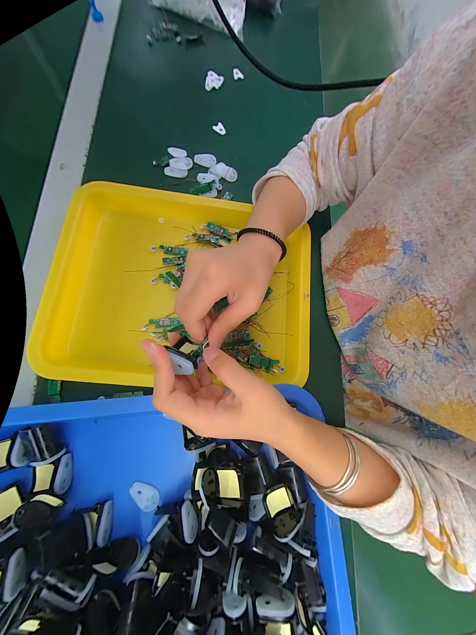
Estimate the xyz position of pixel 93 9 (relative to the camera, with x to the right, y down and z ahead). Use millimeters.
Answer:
(-262, -555, 367)

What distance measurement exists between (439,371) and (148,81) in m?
0.652

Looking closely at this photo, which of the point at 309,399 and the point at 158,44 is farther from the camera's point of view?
the point at 158,44

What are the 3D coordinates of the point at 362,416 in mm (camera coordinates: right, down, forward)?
(208, 166, 340)

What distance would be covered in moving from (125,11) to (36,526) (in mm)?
893

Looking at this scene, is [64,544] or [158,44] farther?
[158,44]

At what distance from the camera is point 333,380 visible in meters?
0.294

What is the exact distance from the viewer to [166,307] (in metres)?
0.283

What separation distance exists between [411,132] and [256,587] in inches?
16.87

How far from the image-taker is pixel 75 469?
23.1 cm

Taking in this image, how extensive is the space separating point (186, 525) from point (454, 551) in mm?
236

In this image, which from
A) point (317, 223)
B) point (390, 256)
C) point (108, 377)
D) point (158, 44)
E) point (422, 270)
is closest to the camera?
point (422, 270)

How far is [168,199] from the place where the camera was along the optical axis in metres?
0.291

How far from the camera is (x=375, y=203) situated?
21.8cm

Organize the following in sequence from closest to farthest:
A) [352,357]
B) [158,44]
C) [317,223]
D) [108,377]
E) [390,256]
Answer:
[390,256] < [108,377] < [352,357] < [317,223] < [158,44]

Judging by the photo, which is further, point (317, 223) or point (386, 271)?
point (317, 223)

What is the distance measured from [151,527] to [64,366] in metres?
0.207

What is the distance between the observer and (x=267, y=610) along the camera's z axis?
184mm

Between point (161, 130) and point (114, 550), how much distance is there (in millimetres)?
607

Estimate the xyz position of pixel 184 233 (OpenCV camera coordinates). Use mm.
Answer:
(-81, -127, 309)

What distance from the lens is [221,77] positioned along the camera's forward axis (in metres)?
0.385

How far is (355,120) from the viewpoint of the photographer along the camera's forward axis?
201 mm

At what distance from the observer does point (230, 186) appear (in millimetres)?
336
